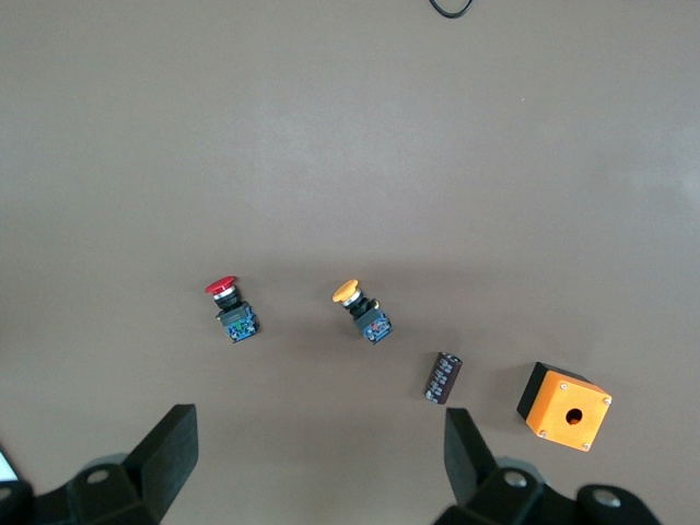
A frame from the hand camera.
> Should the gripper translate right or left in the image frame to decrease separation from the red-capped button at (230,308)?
left
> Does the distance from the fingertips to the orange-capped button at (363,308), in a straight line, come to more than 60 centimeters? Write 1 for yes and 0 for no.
0
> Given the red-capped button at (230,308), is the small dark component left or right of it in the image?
right
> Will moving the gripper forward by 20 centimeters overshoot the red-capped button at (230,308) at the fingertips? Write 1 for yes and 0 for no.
0
